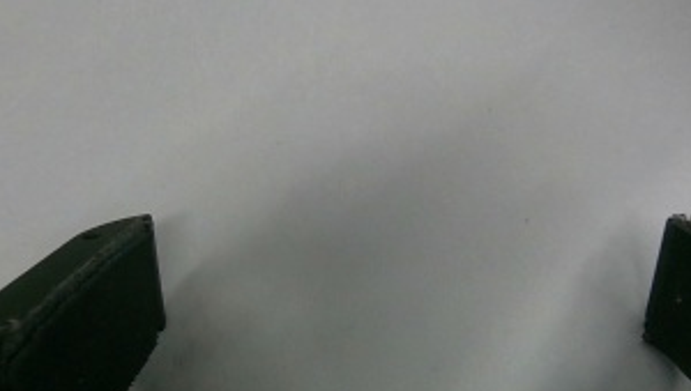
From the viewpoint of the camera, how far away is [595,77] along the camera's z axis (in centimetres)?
13.3

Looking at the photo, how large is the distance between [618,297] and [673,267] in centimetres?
2.8

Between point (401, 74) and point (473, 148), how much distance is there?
0.03 metres

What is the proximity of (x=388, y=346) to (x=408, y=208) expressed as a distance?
0.106ft

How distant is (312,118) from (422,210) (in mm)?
38

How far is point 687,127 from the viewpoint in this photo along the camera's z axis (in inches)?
4.93

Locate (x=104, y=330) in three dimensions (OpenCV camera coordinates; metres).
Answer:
(-0.035, 0.019, 0.073)

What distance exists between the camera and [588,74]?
13.3 cm

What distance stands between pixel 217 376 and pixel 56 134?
0.08 metres

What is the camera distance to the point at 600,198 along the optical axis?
118 mm

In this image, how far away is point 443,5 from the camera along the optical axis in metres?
0.14

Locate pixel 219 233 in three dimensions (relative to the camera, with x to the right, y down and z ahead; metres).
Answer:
(-0.029, 0.009, 0.118)

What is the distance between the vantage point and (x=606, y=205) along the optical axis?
0.384ft

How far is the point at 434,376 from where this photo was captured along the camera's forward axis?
10.3cm

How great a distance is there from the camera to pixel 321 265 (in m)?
0.11

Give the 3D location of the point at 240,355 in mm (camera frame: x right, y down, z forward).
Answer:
(-22, 34, 106)

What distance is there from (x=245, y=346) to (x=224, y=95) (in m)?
0.07

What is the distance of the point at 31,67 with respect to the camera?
0.455 feet
